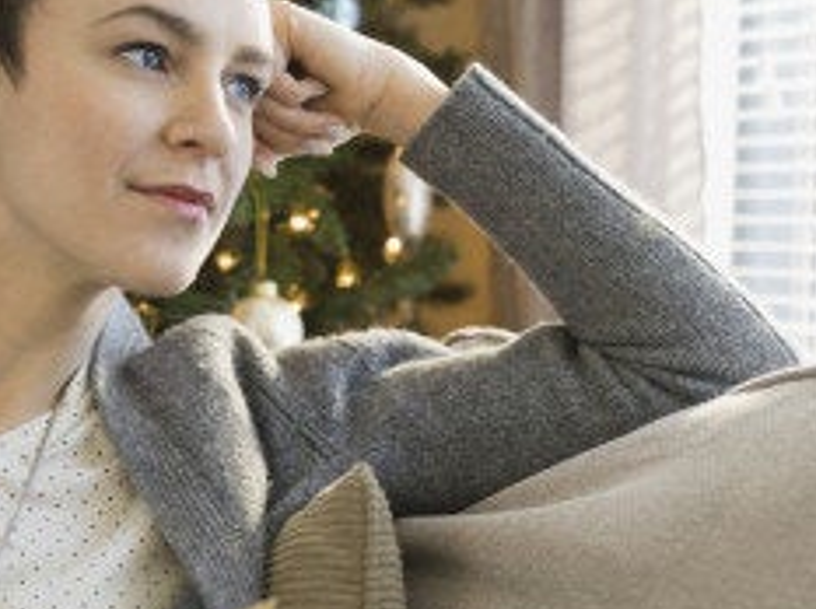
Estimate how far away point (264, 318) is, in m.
2.36
